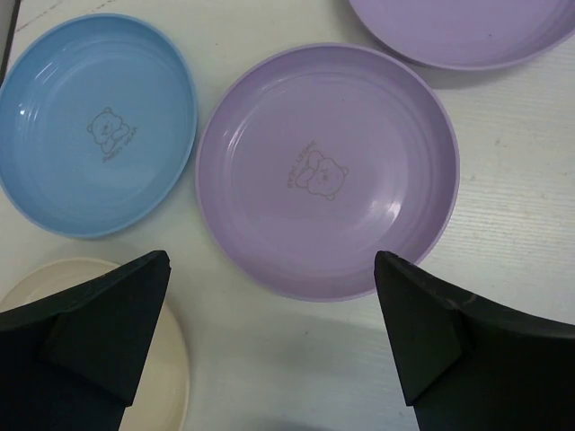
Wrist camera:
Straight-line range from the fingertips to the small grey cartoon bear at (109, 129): 255 millimeters.
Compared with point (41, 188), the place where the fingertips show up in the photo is lower.
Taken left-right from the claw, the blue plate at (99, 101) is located 171 millimeters to the left.
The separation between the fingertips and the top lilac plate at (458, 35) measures 252 millimeters.
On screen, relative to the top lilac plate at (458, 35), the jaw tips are lower.
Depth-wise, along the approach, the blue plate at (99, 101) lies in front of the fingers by 211 millimeters.
